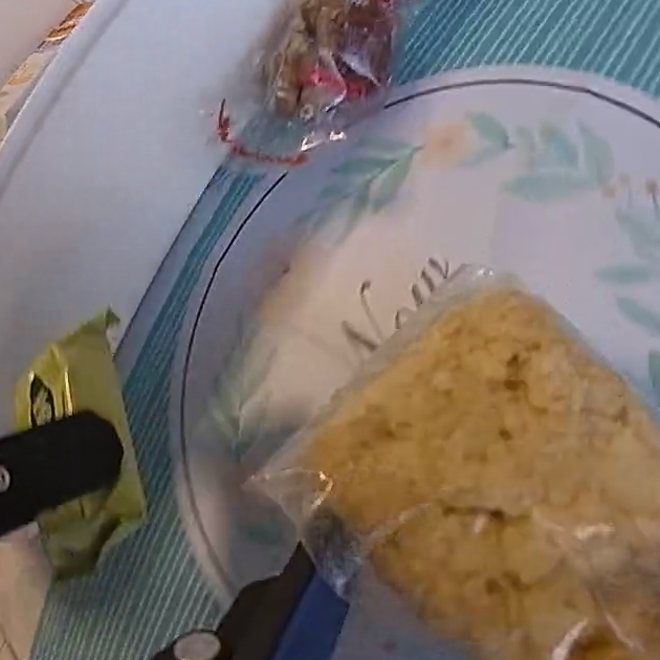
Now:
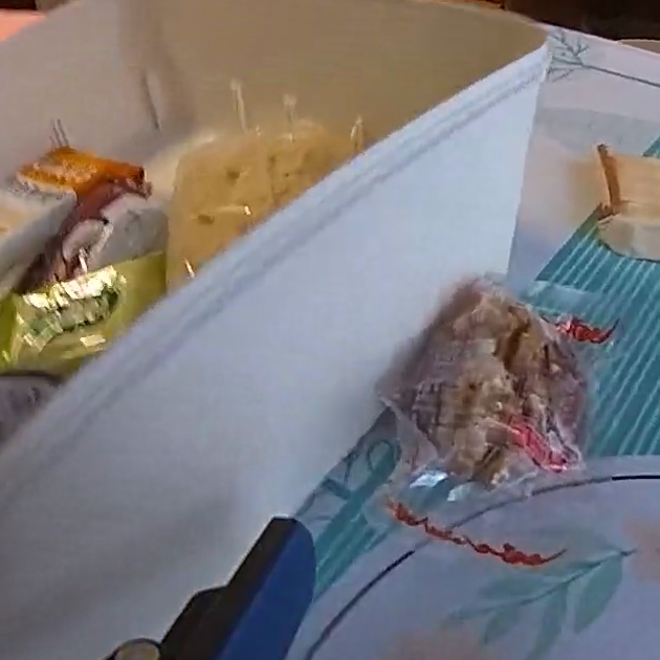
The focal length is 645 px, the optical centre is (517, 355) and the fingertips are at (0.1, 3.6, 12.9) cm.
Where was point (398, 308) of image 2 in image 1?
[231, 25]
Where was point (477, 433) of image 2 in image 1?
[288, 85]
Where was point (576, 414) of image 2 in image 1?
[378, 54]
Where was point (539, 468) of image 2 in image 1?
[347, 99]
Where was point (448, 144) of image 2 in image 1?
out of view
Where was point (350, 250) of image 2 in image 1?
[158, 7]
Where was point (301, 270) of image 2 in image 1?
[119, 37]
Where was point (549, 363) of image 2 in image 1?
[343, 23]
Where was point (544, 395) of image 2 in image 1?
[334, 46]
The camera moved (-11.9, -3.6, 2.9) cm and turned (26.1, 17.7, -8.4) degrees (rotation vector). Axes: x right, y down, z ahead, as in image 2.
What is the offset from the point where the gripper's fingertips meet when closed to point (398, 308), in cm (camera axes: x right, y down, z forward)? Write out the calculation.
Match in image 1: (231, 25)
Lens distortion: too large to triangulate
Depth by eye ≈ 15.5 cm
Right of the camera = (x - centre x) * depth / focal length = (398 - 517) * 15.5 / 645 = -2.9 cm
Down from the camera = (y - centre y) * depth / focal length = (308 - 355) * 15.5 / 645 = -1.1 cm
Offset = (right, down, depth) - fingertips = (-2.9, -1.1, 15.5) - (0.1, 3.6, 12.9) = (-3.0, -4.7, 2.6) cm
Would the fingertips close on that exact spot? no
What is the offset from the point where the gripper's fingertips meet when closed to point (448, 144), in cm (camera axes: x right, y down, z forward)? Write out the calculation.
Match in image 1: out of view, so can't triangulate
Depth by eye ≈ 13.7 cm
Right of the camera ≈ -1.5 cm
Down from the camera ≈ -4.7 cm
Offset = (right, down, depth) - fingertips = (-1.5, -4.7, 13.7) - (0.1, 3.6, 12.9) = (-1.6, -8.3, 0.8) cm
Would the fingertips close on that exact spot? no
